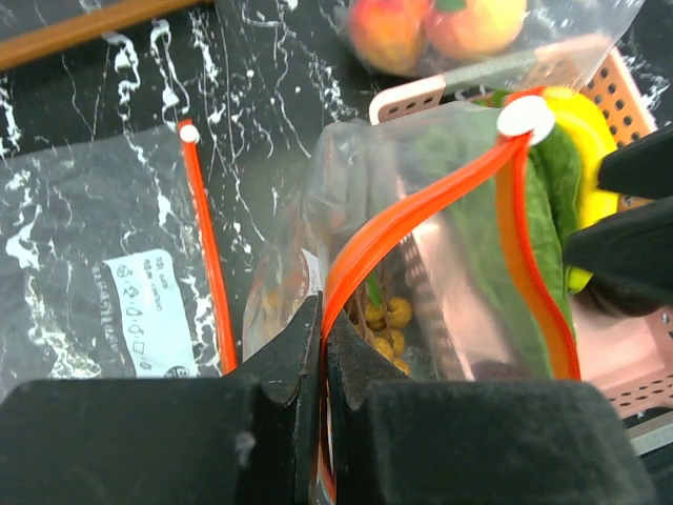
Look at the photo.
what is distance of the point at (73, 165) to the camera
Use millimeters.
The camera is 370mm from the point at (73, 165).

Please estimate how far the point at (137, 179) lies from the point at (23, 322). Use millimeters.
Estimated: 154mm.

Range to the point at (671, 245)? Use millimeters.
The camera is 114mm from the point at (671, 245).

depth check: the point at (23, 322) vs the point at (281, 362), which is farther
Looks like the point at (23, 322).

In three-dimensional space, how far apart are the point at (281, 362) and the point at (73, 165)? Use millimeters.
Around 375mm, point to point.

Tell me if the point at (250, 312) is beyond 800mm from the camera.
No

